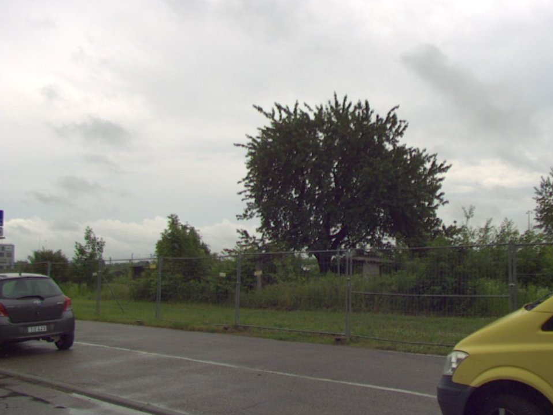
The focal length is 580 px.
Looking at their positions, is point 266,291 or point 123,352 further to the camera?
point 266,291

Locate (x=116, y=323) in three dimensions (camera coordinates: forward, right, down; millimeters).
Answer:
(17200, -4777, 3383)

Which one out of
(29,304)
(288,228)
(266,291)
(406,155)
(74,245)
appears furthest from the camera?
(74,245)

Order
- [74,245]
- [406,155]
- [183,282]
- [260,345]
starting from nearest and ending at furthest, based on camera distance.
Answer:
[260,345]
[183,282]
[406,155]
[74,245]

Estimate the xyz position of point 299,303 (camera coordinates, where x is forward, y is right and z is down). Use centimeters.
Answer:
(2251, 93, 365)

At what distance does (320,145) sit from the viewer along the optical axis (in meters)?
32.4

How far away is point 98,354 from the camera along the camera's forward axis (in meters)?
10.8

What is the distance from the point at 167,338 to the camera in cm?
1313

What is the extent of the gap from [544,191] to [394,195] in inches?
1588

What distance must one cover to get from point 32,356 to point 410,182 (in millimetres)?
24937

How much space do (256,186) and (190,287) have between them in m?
7.21

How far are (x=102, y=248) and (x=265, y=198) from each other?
578 inches

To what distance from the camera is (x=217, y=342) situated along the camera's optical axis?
12437 mm

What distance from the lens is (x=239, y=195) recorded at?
3450cm

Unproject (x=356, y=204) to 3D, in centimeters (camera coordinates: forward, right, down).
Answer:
(3172, 440, -14)

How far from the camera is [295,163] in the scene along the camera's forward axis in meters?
30.9

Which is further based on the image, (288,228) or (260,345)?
(288,228)

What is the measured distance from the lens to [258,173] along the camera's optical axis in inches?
1263

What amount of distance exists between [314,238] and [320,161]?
162 inches

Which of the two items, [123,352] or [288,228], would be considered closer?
[123,352]

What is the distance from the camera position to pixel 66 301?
1147 cm

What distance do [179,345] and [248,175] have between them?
20.4 m

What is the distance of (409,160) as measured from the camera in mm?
35987
